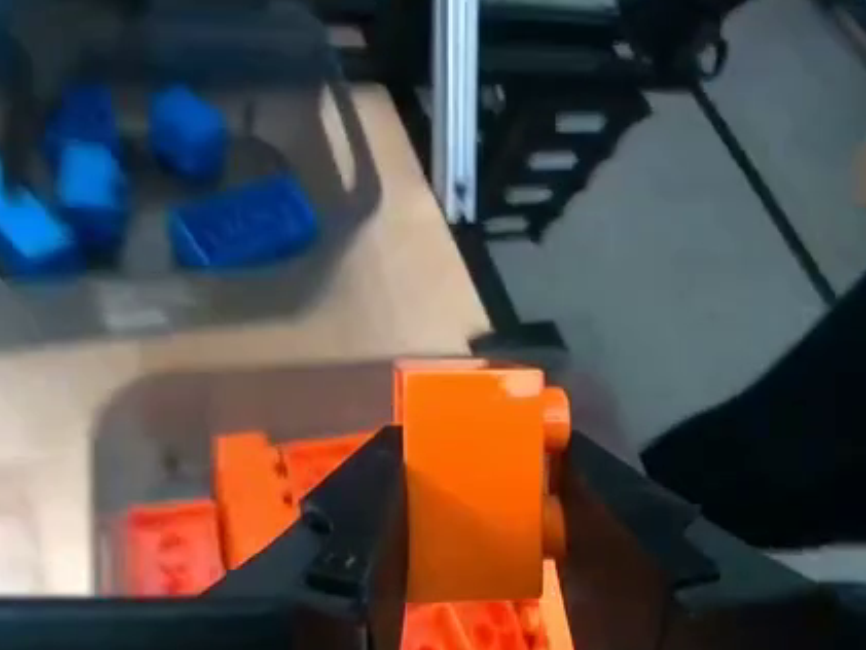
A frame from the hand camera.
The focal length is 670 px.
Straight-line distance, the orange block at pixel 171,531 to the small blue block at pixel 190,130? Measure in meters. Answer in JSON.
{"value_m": 0.196}
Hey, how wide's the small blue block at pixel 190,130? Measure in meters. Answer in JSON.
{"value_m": 0.038}
